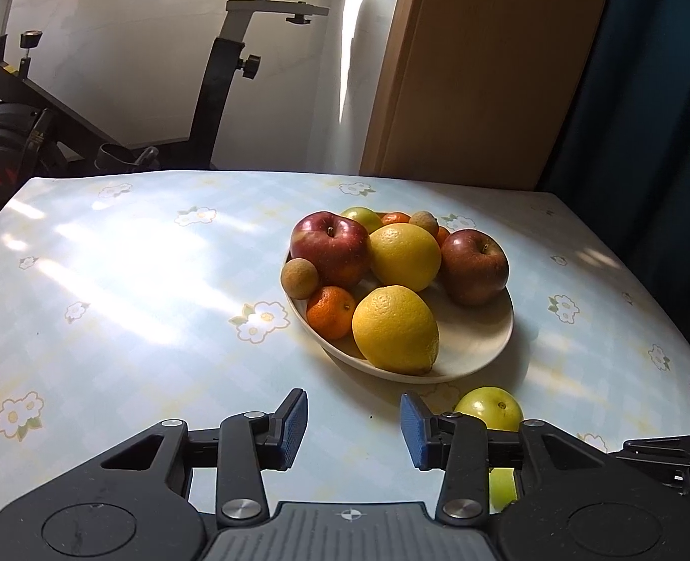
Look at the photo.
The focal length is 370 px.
Input: How far off is the spot at pixel <248, 533> from whoever took this picture? Round it. Spell it out.
Output: five centimetres
Input: What is the depth value of the spot at pixel <450, 368>? Round it. Spell it out.
Output: twenty-seven centimetres
Input: What's nearer the camera in this picture, the spot at pixel <274, 339> or the spot at pixel <204, 447>?
Output: the spot at pixel <204, 447>
